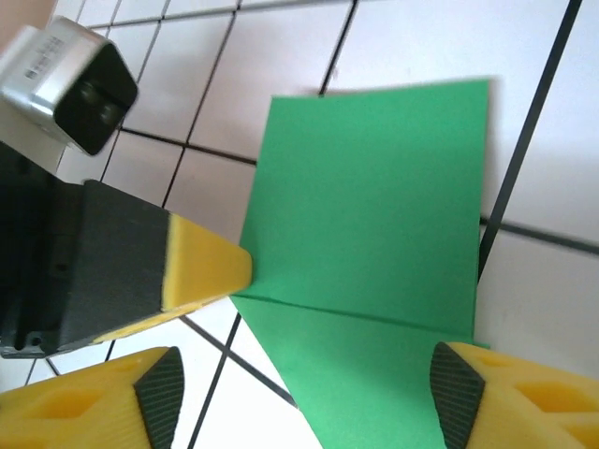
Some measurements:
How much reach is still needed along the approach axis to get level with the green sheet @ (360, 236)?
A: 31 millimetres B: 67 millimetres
B
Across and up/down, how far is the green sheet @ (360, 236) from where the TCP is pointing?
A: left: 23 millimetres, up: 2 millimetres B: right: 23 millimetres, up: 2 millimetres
B
